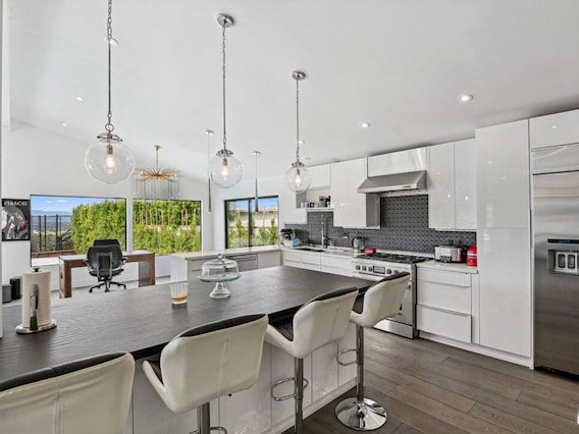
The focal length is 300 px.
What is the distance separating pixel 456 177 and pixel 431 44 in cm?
174

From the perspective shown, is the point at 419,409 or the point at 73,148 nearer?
the point at 419,409

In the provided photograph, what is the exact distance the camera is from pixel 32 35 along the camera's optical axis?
320 centimetres

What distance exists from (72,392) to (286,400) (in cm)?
157

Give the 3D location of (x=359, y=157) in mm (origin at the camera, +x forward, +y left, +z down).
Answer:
(4925, -1143, -970)

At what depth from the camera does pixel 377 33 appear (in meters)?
2.26

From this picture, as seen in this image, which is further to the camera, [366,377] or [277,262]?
[277,262]

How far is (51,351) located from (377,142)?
3992 millimetres

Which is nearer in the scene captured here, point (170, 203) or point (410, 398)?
point (410, 398)

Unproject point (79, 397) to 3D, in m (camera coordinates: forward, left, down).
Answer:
(0.95, 0.64, 0.55)

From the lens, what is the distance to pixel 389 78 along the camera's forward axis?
2795 millimetres

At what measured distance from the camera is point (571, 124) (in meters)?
2.60

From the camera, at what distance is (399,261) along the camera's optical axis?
12.3 feet

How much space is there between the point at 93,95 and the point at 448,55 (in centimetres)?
447

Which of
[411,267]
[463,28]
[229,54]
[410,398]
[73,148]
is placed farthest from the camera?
[73,148]

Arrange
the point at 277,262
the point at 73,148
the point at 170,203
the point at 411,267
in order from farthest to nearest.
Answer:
1. the point at 170,203
2. the point at 73,148
3. the point at 277,262
4. the point at 411,267

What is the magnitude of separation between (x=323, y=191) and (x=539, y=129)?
10.8 feet

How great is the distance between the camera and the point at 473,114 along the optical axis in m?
3.11

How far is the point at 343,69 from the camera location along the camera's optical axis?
278cm

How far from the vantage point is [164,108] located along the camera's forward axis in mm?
4351

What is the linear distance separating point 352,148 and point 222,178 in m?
2.63

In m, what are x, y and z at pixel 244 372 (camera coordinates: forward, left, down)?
(1.39, 0.20, 0.71)

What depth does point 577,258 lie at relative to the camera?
259 cm
